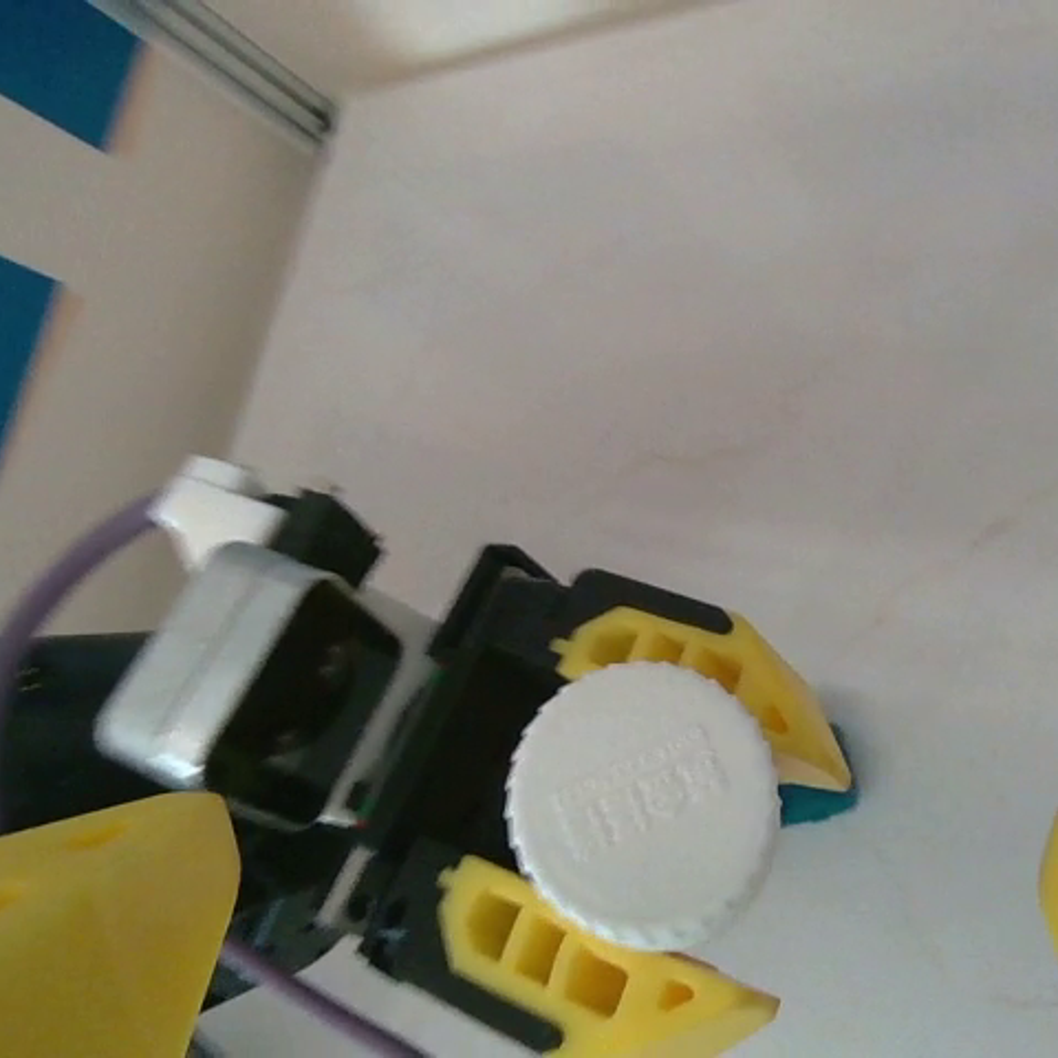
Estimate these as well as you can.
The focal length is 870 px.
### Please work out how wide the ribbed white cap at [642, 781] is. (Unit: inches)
About 1.6 inches

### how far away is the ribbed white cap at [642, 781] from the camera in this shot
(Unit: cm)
About 12.7 centimeters

